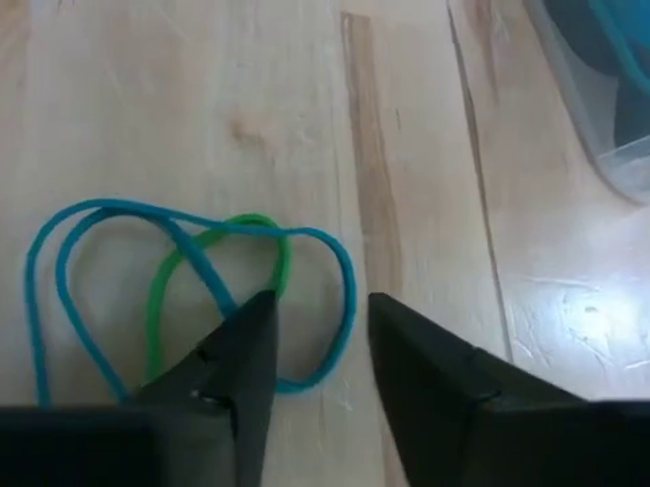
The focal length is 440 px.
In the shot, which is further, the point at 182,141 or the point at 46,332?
the point at 182,141

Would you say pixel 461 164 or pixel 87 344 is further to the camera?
pixel 461 164

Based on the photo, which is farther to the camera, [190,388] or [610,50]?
[610,50]

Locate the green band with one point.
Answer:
(285, 259)

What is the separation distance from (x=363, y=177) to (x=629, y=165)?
10.2cm

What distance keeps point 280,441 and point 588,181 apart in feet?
0.453

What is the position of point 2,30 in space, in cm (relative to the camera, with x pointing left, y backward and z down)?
(7.6, -9.7, -5.0)

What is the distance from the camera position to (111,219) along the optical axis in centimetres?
9.7

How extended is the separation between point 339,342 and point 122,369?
0.051 m

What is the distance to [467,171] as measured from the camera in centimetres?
14.2

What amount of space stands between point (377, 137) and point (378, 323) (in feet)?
0.192

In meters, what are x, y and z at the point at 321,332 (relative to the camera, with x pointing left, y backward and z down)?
(0.001, -0.111, 0.022)

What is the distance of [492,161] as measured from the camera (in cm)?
14.7

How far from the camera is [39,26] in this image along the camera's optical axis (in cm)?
10.1

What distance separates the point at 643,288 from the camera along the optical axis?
16.1 centimetres

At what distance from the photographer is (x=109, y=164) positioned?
0.327 ft

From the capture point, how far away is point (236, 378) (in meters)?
0.063

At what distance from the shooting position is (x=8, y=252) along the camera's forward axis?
88mm
